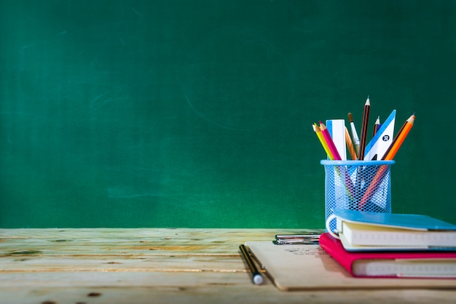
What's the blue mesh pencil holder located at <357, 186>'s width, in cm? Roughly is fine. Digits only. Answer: 8
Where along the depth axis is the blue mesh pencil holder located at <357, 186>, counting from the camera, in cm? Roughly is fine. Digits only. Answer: 75
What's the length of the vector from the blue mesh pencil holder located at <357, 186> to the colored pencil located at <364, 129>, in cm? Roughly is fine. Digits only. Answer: 8
